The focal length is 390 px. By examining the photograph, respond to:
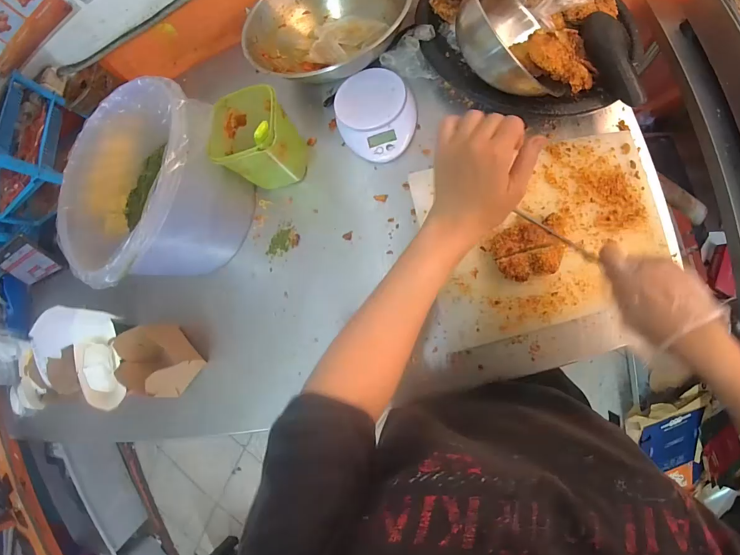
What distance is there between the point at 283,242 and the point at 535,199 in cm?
36.7

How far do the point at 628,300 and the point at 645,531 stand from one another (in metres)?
0.204

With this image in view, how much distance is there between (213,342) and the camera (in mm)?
586

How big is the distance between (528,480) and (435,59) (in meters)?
0.517

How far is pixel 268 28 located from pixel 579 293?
2.052 feet

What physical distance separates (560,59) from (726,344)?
0.400 m

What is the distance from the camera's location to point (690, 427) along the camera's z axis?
2.756 feet

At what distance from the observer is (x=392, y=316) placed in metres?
0.347

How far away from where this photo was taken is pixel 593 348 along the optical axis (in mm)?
474

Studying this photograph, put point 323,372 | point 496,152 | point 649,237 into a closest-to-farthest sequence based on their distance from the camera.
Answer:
point 496,152 < point 323,372 < point 649,237

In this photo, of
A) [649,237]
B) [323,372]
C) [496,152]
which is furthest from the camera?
[649,237]

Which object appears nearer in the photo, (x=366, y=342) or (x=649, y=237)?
(x=366, y=342)

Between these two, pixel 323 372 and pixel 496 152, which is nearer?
pixel 496 152

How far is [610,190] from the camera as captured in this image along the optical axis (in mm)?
448

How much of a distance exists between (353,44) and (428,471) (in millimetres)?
602

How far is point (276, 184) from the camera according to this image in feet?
1.866

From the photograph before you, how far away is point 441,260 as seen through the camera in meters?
0.344

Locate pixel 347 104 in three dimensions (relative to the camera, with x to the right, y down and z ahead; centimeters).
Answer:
(-4.3, -25.0, 52.2)

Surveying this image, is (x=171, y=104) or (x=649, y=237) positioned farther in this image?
(x=649, y=237)

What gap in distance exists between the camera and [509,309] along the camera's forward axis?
478mm

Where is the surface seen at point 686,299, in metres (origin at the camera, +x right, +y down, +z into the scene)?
(0.266, 0.019, 0.245)

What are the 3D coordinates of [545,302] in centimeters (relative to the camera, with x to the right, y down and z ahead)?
(22.9, 3.4, 46.8)

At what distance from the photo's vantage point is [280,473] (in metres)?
0.278
